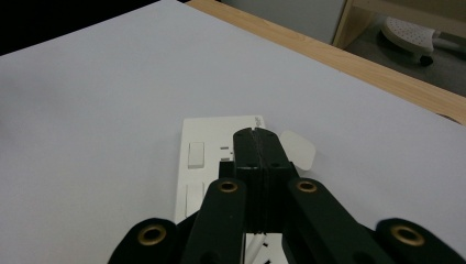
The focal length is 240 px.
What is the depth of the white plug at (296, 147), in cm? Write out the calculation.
True span ≈ 3.7 cm
Endpoints: (282, 133), (312, 163)
Span in pixels = √((312 - 282)² + (163 - 133)²) = 42 px
Distance from the camera = focal length · true span / span in pixels = 240 · 3.7 / 42 = 21.1 cm
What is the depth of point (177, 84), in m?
0.33
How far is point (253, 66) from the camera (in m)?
0.36
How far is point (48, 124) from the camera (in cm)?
27.7
